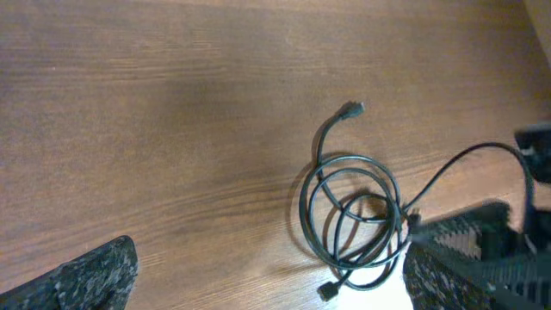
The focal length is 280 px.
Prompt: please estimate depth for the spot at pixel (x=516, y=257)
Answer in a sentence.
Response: From the lens, the spot at pixel (x=516, y=257) is about 8.5 in away.

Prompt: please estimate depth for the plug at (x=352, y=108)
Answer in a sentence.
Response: From the lens, the plug at (x=352, y=108) is about 16.0 in away.

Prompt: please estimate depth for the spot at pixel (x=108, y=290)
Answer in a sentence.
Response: From the lens, the spot at pixel (x=108, y=290) is about 3.1 in away.

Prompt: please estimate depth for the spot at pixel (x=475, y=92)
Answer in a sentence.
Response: From the lens, the spot at pixel (x=475, y=92) is about 21.1 in away.

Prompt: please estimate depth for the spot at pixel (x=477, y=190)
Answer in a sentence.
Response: From the lens, the spot at pixel (x=477, y=190) is about 18.6 in away.

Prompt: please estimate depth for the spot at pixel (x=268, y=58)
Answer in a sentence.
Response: From the lens, the spot at pixel (x=268, y=58) is about 14.7 in away.

